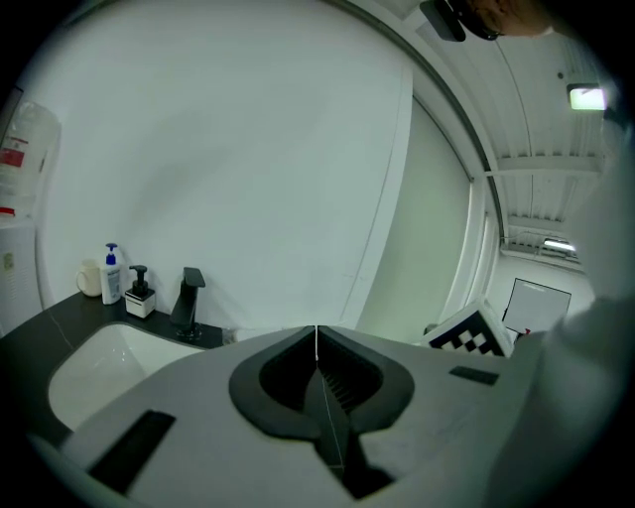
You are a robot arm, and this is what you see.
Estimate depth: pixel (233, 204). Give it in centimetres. 36.7
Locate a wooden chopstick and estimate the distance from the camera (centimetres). Not in view.
